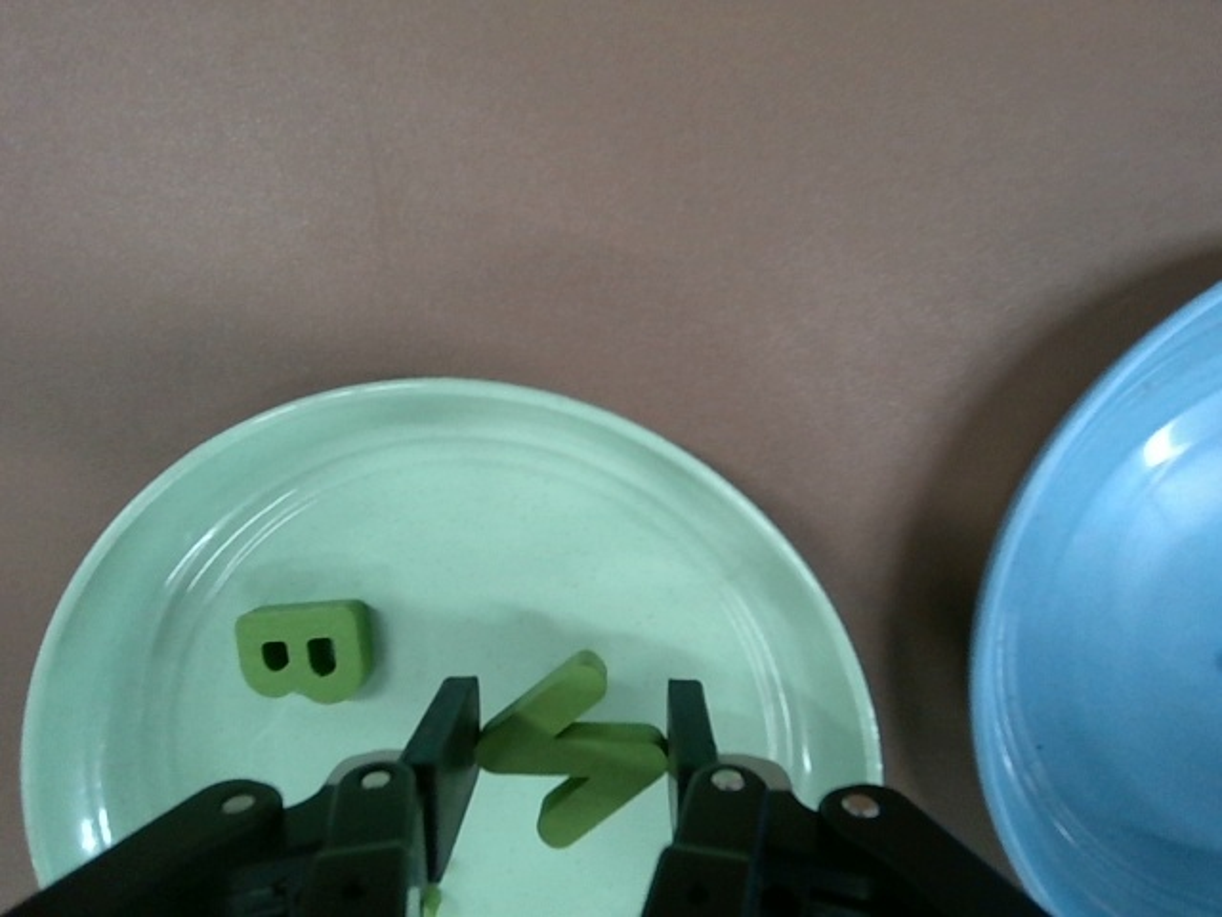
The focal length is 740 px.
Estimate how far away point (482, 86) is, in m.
0.17
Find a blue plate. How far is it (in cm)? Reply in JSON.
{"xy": [1127, 629], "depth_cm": 18.6}
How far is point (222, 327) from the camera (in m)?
0.18
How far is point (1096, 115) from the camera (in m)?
0.17
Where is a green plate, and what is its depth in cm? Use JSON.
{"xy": [632, 480], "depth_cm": 17.4}
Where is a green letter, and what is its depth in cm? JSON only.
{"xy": [577, 749], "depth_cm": 14.6}
